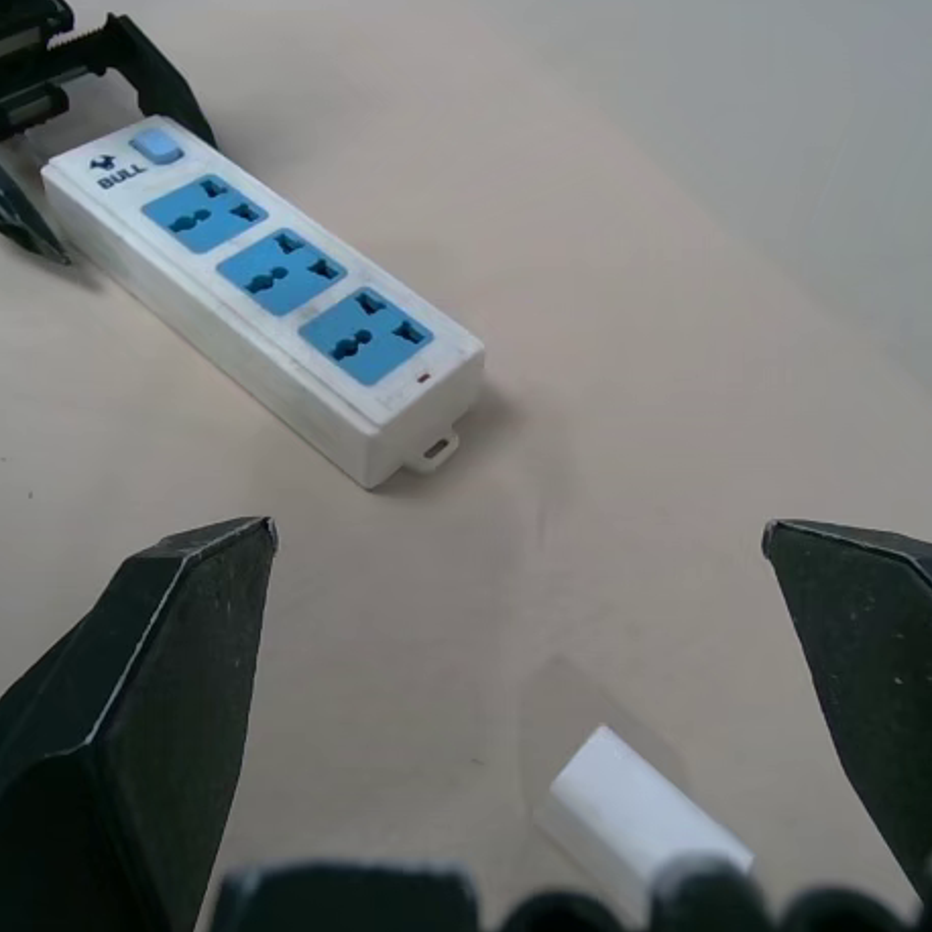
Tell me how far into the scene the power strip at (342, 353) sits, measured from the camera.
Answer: Looks like 25.8 cm.
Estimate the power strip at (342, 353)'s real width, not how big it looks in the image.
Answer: Best guess: 5.9 cm.
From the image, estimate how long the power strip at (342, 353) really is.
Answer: Somewhere around 17.5 cm.
